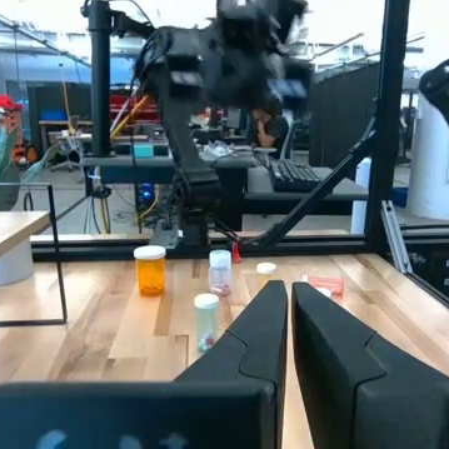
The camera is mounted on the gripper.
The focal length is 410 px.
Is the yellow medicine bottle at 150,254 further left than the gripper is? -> yes
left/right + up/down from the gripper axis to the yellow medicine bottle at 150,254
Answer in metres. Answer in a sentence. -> The gripper should go 0.134m to the left and 0.142m down.
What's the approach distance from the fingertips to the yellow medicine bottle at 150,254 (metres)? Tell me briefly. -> Something like 0.351m.
